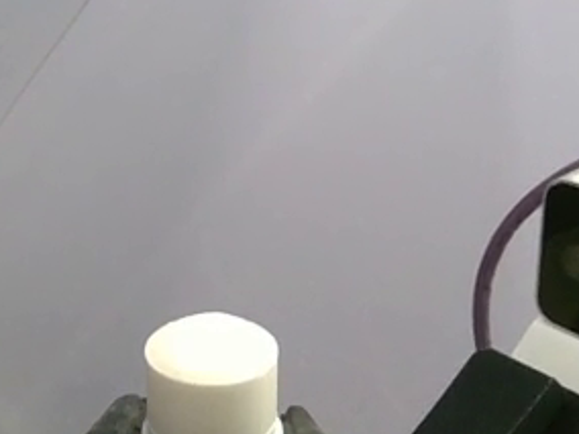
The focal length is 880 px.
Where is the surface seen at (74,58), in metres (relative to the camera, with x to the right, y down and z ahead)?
(-0.217, -0.158, 0.890)

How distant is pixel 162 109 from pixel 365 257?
0.246 meters

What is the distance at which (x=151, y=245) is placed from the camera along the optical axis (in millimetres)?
857

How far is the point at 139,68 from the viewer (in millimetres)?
865

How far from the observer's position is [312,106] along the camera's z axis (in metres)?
0.801

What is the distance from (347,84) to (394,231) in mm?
134

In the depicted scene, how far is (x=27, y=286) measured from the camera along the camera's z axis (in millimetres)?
903

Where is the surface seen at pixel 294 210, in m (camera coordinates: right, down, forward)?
(0.003, -0.004, 0.807)

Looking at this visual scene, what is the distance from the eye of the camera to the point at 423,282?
76.9 centimetres

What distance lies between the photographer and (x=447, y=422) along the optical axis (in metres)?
0.198

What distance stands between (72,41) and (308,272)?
1.107 feet

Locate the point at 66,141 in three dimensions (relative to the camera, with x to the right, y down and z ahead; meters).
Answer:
(-0.228, -0.075, 0.892)

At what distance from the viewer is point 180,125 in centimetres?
84.8

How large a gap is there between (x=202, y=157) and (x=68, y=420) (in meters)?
0.317

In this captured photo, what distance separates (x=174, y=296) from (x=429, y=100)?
11.74 inches

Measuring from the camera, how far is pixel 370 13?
78.5 centimetres

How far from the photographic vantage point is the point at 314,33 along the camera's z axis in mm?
803
